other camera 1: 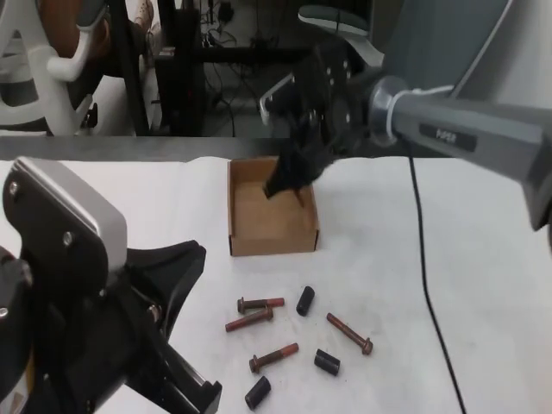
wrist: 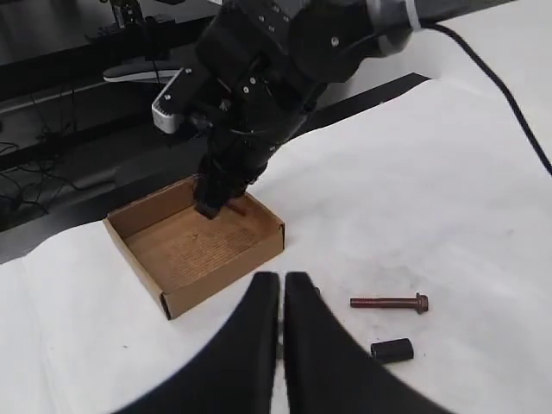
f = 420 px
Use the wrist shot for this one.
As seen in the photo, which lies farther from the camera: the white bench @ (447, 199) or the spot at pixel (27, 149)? spot at pixel (27, 149)
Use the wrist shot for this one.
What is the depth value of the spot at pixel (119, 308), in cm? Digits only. 43.8
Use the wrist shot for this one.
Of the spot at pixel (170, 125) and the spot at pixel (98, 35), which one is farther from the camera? spot at pixel (98, 35)
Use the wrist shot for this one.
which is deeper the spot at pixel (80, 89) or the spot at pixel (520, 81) spot at pixel (80, 89)
